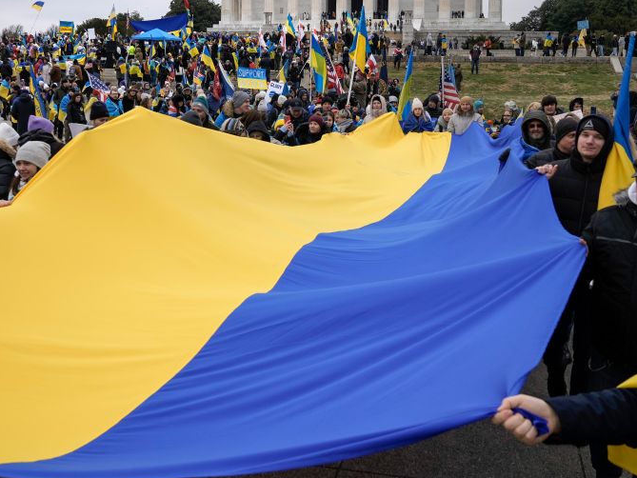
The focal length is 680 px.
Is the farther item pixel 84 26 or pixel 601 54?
pixel 84 26

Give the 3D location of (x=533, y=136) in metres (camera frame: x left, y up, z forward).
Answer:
(-2.34, 1.12, 7.48)

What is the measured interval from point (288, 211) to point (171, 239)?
4.92 feet

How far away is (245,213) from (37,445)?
2.91 m

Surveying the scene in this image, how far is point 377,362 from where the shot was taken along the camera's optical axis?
290 centimetres

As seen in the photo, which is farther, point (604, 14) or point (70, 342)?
point (604, 14)

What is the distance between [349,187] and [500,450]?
3256 millimetres

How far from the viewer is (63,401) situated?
286 cm

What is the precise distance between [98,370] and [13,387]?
35cm

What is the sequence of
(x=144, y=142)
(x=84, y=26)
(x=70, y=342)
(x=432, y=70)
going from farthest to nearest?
(x=84, y=26)
(x=432, y=70)
(x=144, y=142)
(x=70, y=342)

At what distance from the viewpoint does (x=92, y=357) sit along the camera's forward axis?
3141mm

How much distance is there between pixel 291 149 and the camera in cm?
718

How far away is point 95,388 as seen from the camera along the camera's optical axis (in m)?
2.95

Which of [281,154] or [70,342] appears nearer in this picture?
[70,342]

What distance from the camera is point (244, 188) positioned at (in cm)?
582

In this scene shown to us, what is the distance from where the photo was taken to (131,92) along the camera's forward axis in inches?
717

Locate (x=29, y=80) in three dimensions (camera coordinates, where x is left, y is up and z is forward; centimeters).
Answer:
(973, 533, 2238)

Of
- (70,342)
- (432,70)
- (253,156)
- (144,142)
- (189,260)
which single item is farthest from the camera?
(432,70)

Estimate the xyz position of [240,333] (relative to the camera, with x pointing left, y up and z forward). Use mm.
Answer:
(378, -452, 3319)

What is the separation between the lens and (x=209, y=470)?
91.7 inches

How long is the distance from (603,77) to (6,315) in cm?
3517

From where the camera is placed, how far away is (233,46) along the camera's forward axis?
32.7 metres

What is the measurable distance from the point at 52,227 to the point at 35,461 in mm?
1904
